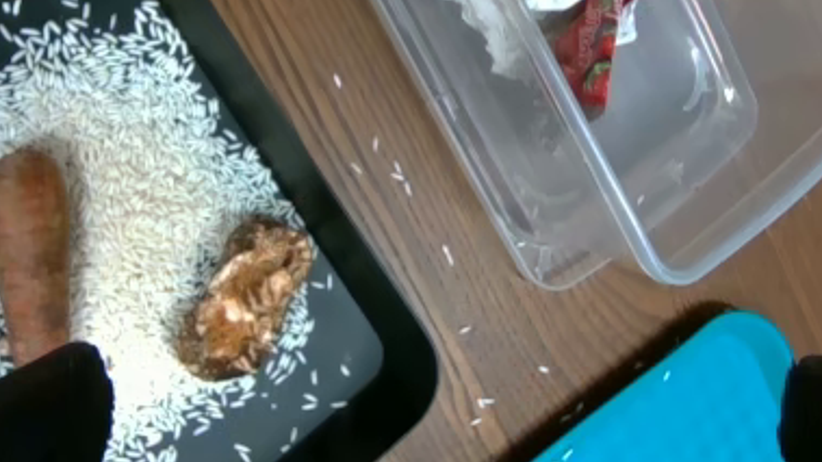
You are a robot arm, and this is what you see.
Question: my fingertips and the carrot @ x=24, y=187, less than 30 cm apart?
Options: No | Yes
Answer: Yes

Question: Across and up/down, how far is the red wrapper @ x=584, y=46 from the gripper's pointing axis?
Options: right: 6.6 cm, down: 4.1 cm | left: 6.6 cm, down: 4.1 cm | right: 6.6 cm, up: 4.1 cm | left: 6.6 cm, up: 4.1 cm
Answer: right: 6.6 cm, down: 4.1 cm

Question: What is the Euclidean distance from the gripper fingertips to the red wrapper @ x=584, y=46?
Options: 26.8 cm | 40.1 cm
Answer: 26.8 cm

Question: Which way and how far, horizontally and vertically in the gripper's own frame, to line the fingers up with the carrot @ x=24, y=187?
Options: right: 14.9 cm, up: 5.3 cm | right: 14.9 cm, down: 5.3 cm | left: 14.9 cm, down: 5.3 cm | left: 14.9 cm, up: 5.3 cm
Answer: left: 14.9 cm, down: 5.3 cm

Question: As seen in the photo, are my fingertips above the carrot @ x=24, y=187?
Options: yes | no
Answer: no

